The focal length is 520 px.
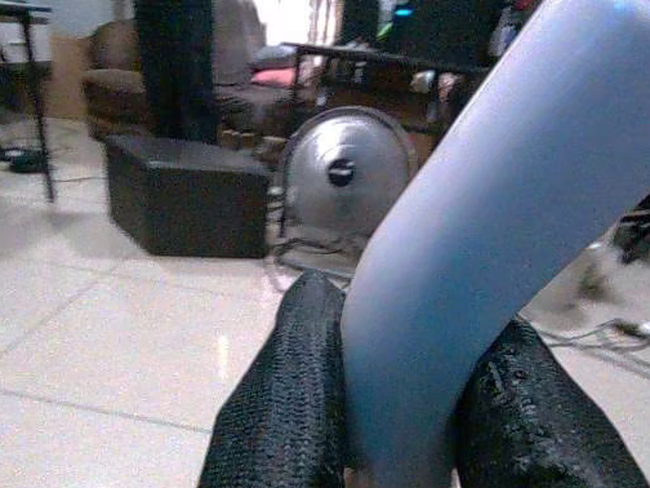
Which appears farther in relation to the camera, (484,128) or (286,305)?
(286,305)

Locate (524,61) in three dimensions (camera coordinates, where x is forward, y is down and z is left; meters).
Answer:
(0.065, -0.023, -0.025)

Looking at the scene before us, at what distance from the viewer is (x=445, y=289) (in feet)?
0.219

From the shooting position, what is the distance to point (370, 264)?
0.079m

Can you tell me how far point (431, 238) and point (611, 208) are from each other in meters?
0.023

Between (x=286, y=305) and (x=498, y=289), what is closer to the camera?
(x=498, y=289)

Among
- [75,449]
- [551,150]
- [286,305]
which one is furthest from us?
[75,449]

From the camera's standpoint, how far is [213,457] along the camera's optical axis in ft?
0.200

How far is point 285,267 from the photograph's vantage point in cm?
156.9

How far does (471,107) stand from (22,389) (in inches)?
43.97

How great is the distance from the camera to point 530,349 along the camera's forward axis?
71 mm

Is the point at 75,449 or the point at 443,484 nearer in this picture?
the point at 443,484

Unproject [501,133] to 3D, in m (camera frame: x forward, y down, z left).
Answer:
(0.065, -0.014, -0.022)

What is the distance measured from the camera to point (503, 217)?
6.4cm

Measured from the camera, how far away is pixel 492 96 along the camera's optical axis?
68 mm

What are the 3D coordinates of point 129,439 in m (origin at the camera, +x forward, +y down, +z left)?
(0.893, 0.335, 0.333)

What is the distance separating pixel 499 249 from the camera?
0.213 feet

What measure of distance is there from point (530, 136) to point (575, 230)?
14 millimetres

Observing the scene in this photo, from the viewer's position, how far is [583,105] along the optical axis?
0.060 m

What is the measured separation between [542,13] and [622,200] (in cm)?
2.6

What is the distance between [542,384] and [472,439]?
0.037 feet

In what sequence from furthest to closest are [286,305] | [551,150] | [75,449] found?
1. [75,449]
2. [286,305]
3. [551,150]
